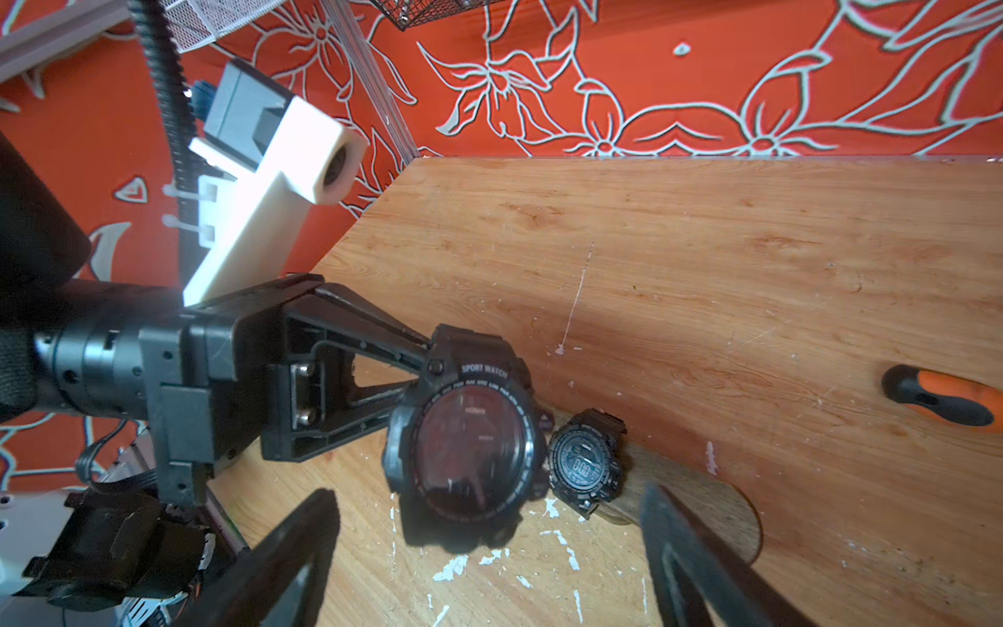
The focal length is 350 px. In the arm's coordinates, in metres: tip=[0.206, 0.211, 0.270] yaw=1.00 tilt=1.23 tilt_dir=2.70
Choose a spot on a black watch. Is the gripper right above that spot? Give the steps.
Black watch: at (586, 468)
Where the gripper would land: (599, 601)
Offset right in the picture ≈ 0.013 m, ignoring height (the point only appears left of the landing spot because of the viewpoint)
Offset up in the picture ≈ 0.061 m
Picture right, in the arm's axes = (cos(yaw), sin(yaw)) = (cos(1.00), sin(1.00)) = (0.540, 0.841)
Picture up, in the arm's axes = (-sin(yaw), cos(yaw)) = (-0.841, 0.540)
Move = offset right × picture right + offset up × picture up = 0.013 × (0.540, 0.841) + 0.061 × (-0.841, 0.540) = (-0.044, 0.044) m
Goal = tip + move = (0.206, 0.211) + (-0.044, 0.044) = (0.162, 0.255) m
Length of the move = √((-0.044)² + 0.044²) = 0.062 m
Lined up (within 0.02 m)? 0.062 ≥ 0.02, so no
